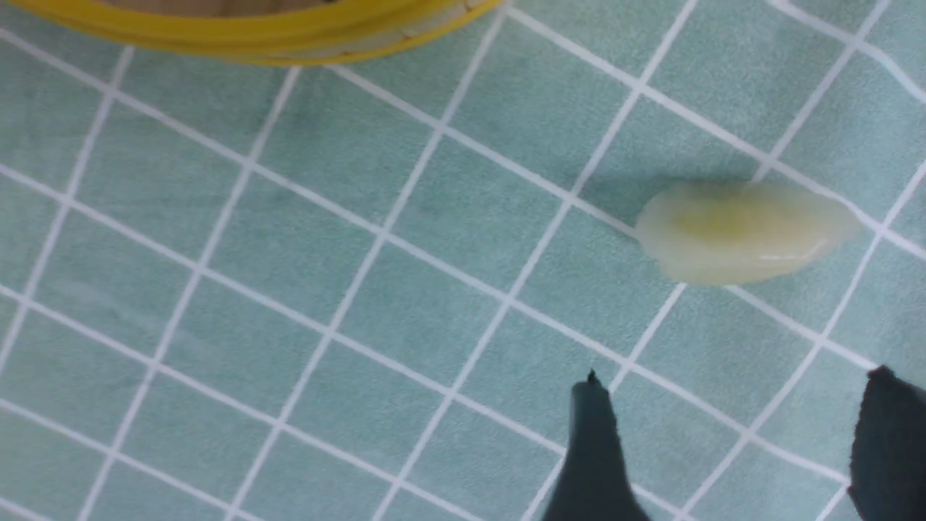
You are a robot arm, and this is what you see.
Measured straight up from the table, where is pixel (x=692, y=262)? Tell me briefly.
Measured up from the table, pixel (x=692, y=262) is at 16 millimetres.
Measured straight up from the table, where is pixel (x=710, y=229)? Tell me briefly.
Measured up from the table, pixel (x=710, y=229) is at 18 millimetres.
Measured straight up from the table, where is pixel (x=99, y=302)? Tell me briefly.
Relative to the table, the height of pixel (x=99, y=302) is 0 millimetres.
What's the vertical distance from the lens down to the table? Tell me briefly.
The camera is 215 millimetres above the table.
